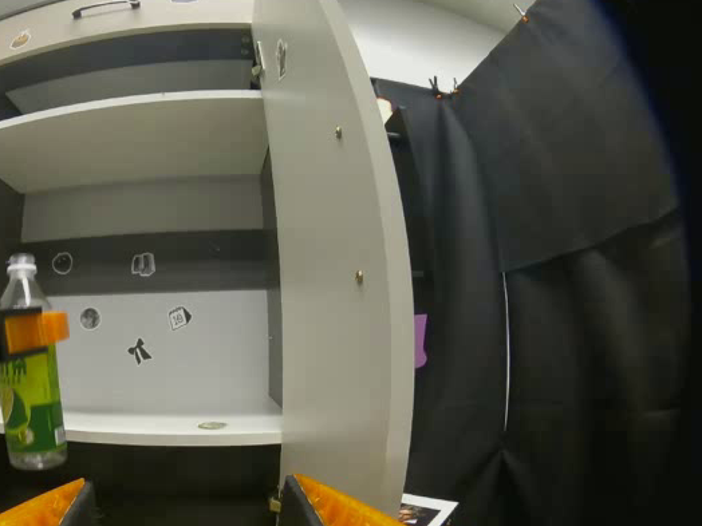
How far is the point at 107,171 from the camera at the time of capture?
62.2 centimetres

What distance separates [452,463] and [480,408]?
188 mm

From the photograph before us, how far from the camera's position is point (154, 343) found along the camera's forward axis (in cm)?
66.0

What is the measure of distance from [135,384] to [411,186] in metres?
0.882

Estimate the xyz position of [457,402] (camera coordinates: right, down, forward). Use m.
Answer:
(0.325, 0.393, 1.027)

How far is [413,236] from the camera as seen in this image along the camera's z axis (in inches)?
41.65

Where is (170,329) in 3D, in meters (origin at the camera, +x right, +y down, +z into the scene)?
(-0.326, 0.136, 0.674)

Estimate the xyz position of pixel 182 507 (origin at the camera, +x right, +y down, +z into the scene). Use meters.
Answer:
(-0.242, 0.452, 0.504)

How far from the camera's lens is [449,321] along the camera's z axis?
1053mm

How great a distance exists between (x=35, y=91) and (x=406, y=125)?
3.107 ft

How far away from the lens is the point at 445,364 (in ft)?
3.382

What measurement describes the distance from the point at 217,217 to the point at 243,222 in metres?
0.049

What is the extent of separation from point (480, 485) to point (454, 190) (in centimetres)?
95.6

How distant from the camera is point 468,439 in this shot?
102.2cm

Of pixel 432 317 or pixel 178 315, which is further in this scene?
pixel 432 317

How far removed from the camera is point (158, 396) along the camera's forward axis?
0.643 meters

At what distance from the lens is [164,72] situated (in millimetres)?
580

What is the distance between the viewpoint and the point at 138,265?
0.677 metres

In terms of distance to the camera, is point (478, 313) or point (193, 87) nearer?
point (193, 87)

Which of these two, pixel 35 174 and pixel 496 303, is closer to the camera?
pixel 35 174

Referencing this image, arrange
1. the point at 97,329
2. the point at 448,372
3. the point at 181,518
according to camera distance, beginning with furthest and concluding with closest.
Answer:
1. the point at 448,372
2. the point at 97,329
3. the point at 181,518

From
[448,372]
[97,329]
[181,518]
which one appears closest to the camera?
[181,518]

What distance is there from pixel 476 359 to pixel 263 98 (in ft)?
2.952
